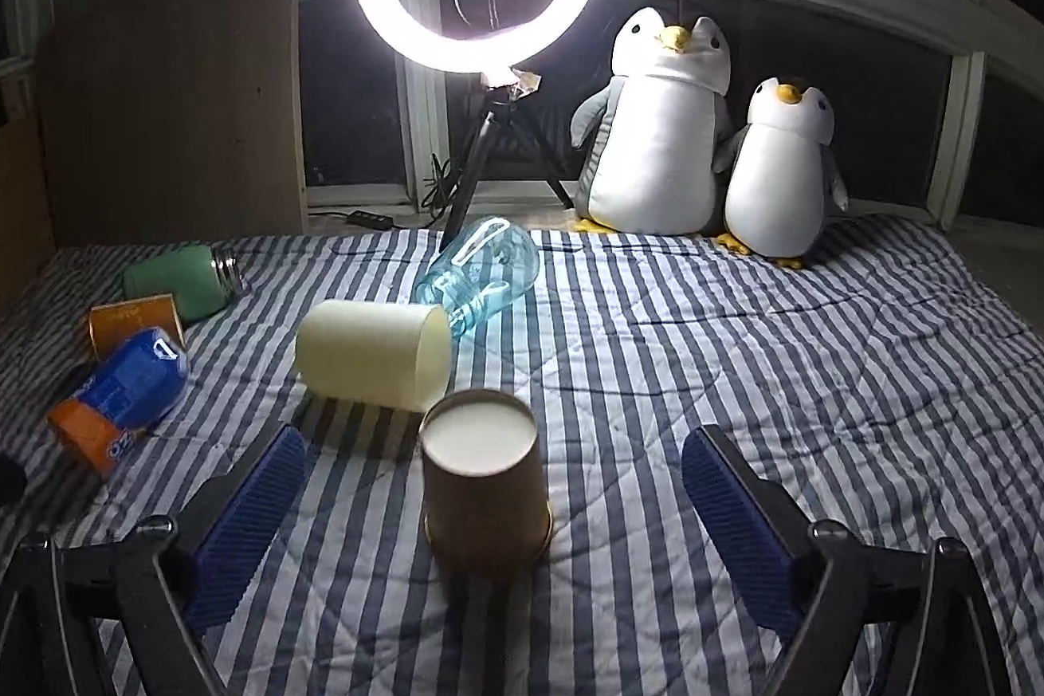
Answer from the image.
Question: Seen from the camera, does reaching the green flask from its left put the hand between the brown paper cup and the green flask?
Answer: no

Question: Suppose you tipped the photo onto its side so its top edge faced right. Which of the green flask or the brown paper cup would sit nearer the right edge?
Answer: the green flask

Question: Making a collage where they overlap and the real depth order is kept, which of the green flask or the brown paper cup goes behind?
Answer: the green flask

Question: Sweeping across the picture rightward, which of the green flask or the cream cylinder at (373, 355) gets touched first?
Answer: the green flask

